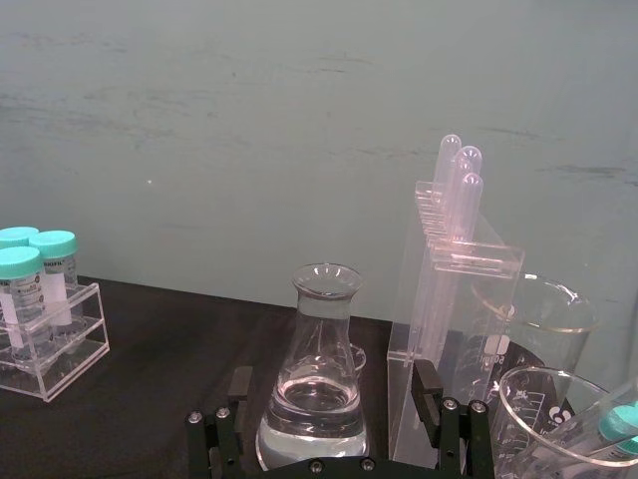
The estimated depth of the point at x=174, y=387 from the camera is 35 centimeters.
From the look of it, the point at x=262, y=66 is 63 centimeters from the camera.
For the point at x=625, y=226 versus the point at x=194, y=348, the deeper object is the point at x=625, y=226.
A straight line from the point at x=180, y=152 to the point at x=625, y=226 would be 78 centimeters long.
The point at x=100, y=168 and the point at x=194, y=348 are 52 centimeters apart.
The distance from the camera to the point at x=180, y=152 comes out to 72 centimeters.
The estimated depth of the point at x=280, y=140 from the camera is 68 centimeters.
